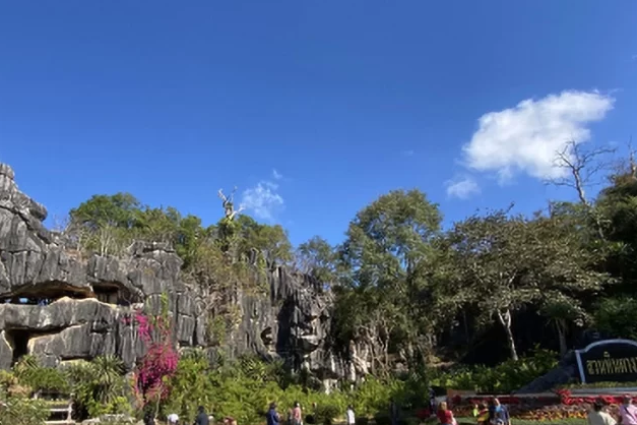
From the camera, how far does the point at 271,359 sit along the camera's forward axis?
36.6 m

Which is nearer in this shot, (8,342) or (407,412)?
(407,412)

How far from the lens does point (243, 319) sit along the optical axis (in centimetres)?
3747

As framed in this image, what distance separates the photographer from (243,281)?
38880 millimetres

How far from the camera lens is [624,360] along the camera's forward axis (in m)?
18.4

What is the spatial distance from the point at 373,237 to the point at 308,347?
957 cm

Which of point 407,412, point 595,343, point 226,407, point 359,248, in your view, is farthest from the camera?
point 359,248

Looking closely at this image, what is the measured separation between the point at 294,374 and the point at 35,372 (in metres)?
16.5

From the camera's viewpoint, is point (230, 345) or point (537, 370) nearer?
point (537, 370)

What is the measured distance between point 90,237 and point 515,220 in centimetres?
2626

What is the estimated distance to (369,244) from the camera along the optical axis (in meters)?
34.5

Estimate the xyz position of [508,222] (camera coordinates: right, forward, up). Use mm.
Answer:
(10135, 30181, -657)

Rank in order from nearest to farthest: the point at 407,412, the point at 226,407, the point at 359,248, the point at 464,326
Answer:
the point at 407,412 < the point at 226,407 < the point at 359,248 < the point at 464,326

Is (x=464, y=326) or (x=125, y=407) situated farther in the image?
(x=464, y=326)

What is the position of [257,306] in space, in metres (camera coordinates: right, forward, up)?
(-4.52, 38.46, -6.94)

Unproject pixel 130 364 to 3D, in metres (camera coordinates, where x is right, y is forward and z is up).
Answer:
(-11.48, 30.99, -9.28)

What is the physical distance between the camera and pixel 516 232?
29355 mm

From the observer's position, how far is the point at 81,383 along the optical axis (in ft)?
91.1

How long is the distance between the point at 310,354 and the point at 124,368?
1370cm

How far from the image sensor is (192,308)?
3561cm

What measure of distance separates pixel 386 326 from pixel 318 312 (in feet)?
16.5

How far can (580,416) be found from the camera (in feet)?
52.9

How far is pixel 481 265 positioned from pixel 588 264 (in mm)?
6995
